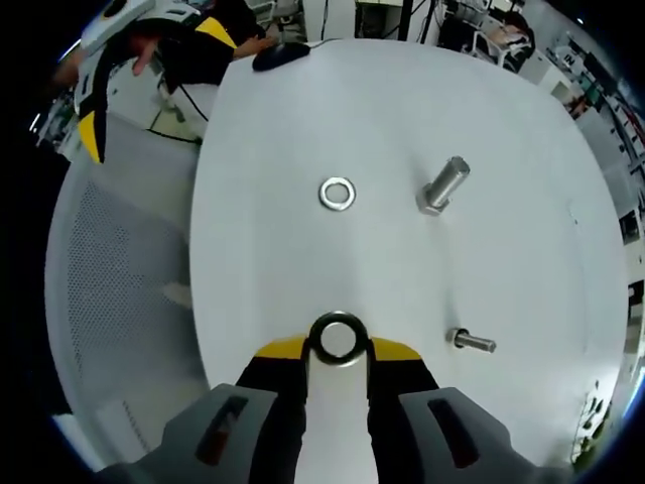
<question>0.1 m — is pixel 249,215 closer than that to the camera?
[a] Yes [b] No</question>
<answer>[b] No</answer>
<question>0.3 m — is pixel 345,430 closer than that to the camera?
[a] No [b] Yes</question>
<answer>[b] Yes</answer>
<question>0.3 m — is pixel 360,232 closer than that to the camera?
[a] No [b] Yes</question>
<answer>[b] Yes</answer>
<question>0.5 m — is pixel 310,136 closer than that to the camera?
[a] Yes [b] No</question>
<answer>[a] Yes</answer>
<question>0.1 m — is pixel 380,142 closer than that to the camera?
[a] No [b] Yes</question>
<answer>[a] No</answer>
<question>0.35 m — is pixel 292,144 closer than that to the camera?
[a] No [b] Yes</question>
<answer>[b] Yes</answer>
